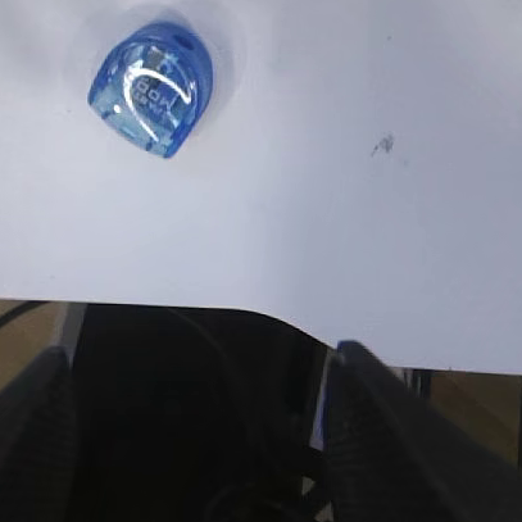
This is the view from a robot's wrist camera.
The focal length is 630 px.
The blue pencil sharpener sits 11.0 cm from the gripper's fingertips.
